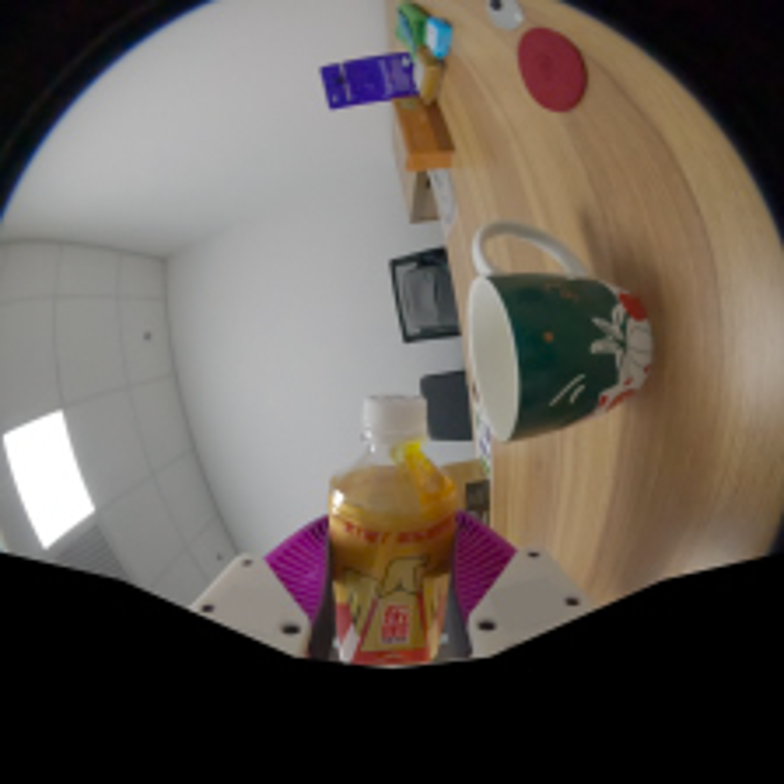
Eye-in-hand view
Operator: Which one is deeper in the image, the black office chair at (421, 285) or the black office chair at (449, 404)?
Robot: black office chair at (449, 404)
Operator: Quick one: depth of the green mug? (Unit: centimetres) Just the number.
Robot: 10.8
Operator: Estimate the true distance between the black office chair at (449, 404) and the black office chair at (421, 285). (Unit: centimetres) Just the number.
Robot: 67.1
